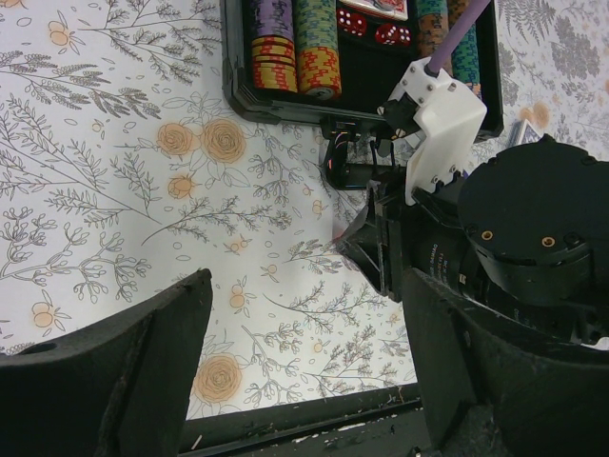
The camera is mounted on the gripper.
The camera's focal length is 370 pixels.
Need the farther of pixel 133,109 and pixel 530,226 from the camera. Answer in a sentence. Pixel 133,109 is farther.
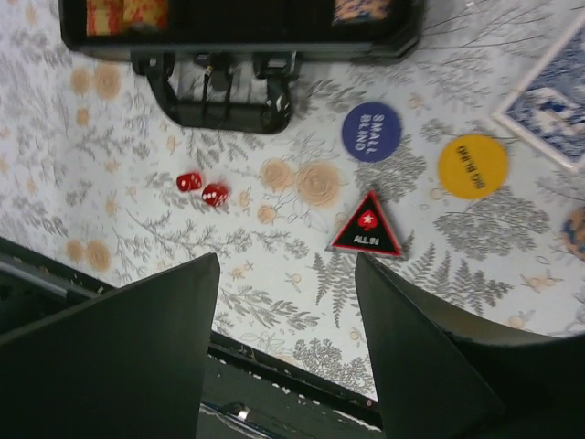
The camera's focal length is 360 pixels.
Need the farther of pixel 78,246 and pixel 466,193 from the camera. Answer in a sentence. Pixel 78,246 is farther.
